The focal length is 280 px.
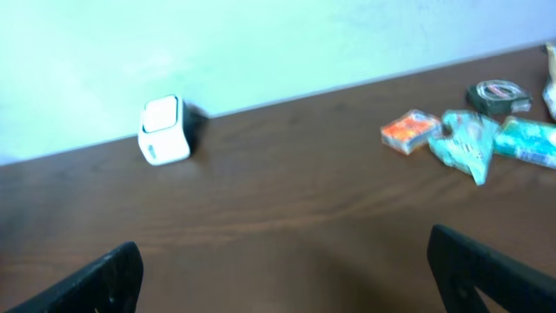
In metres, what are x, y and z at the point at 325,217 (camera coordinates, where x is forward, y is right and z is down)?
(0.363, 0.064, 0.080)

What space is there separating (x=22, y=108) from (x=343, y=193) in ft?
2.320

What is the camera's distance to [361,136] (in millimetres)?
476

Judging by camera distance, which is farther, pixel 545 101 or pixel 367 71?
pixel 367 71

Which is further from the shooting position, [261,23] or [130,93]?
[130,93]

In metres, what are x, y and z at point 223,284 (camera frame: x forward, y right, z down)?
(0.322, -0.060, 0.148)

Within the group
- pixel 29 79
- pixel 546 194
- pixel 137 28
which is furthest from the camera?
pixel 29 79

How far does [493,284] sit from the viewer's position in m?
0.066

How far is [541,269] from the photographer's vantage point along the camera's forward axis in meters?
0.261

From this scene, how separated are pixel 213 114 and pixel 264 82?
14.0cm

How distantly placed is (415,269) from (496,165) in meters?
0.194

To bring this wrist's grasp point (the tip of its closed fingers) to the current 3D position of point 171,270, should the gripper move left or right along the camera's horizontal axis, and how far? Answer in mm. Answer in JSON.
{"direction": "left", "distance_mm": 130}

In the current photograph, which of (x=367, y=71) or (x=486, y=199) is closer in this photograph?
(x=486, y=199)

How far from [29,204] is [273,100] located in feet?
1.728

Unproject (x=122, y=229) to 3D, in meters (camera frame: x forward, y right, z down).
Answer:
(0.431, -0.235, 0.113)

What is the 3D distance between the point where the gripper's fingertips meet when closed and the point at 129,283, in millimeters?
46

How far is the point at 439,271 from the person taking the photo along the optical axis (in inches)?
3.45

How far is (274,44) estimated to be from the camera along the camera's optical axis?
0.544 meters

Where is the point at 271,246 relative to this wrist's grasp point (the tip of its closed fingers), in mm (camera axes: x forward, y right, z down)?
(253, -5, 77)

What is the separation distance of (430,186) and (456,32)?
377mm

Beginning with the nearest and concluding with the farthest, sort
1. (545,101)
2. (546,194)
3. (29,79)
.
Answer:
(546,194)
(545,101)
(29,79)

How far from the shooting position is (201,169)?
506 mm

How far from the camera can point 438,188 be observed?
0.358 metres

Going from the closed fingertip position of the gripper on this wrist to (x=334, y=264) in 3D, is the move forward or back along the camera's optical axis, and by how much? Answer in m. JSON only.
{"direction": "forward", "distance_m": 0.216}

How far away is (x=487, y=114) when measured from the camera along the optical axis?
1.430ft

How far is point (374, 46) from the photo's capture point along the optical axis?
22.04 inches

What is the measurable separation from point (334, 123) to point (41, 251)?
524mm
